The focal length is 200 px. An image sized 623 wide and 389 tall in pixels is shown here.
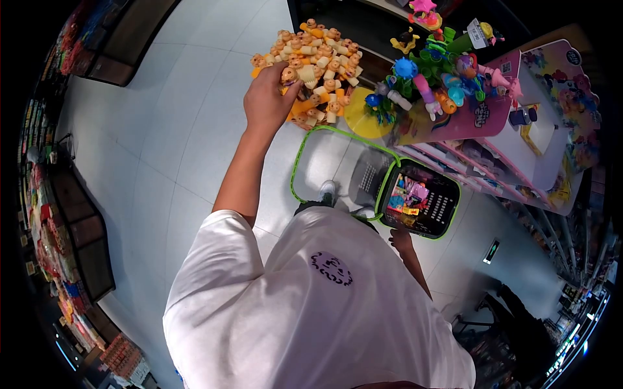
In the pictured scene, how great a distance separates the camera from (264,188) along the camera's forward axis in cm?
137.8

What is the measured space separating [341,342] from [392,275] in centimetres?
18.2

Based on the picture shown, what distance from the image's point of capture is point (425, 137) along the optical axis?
81.1 centimetres

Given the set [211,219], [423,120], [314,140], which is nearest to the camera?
[211,219]

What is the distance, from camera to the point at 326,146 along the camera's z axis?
133.1 centimetres

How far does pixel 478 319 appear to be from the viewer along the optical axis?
138.3cm

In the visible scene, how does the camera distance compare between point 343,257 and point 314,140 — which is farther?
point 314,140

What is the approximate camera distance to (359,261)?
32.6 cm

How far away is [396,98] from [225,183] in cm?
64.0

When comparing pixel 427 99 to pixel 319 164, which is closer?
pixel 427 99

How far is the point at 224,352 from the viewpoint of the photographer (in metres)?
0.123

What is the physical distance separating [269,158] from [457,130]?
118.5cm

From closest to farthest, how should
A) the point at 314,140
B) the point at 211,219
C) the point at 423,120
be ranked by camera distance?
the point at 211,219
the point at 423,120
the point at 314,140

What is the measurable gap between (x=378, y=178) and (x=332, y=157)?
0.351 m

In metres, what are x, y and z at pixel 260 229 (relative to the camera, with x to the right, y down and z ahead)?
(-0.431, 0.273, 1.370)

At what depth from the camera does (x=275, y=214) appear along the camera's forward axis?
4.457ft

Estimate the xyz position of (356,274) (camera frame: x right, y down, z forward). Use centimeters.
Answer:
(5.5, 12.9, 28.9)

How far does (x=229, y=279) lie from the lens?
7.80 inches

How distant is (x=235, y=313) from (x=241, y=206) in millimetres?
215

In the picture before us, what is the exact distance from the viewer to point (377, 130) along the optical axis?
49.95 inches

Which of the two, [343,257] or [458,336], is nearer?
[343,257]

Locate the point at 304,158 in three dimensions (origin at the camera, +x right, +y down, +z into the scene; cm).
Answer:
(-10.9, -22.2, 132.7)

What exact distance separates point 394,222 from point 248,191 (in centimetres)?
83.9
